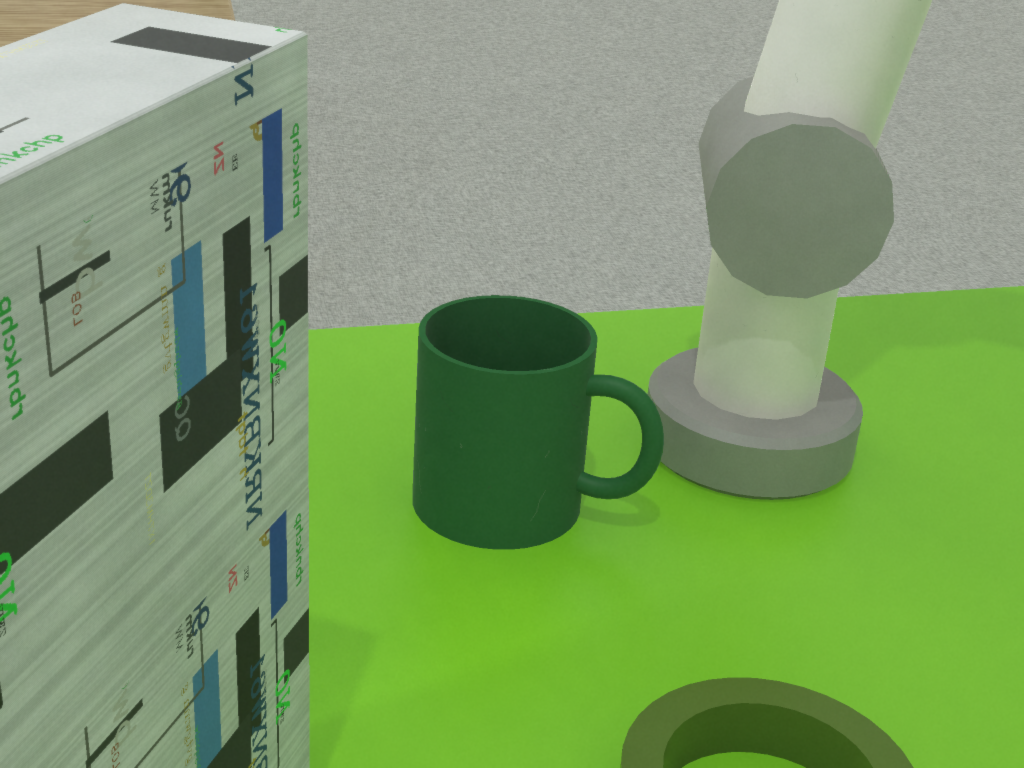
distance the surface at column 508, row 258 to the mug at column 513, row 422 (millimeters): 2002
the mug at column 513, row 422 distance to camera (millimeters): 623
larger camera distance the surface at column 422, row 634 or the surface at column 970, row 129: surface at column 970, row 129
relative depth the surface at column 890, row 50 wrt the surface at column 850, row 733 (millimeters): 102
the surface at column 863, row 253 camera distance (millimeters): 649
farther from viewpoint the surface at column 508, row 258 vs the surface at column 905, row 74: surface at column 905, row 74
line length the surface at column 850, row 733 to the surface at column 970, row 129 (millimeters): 3240
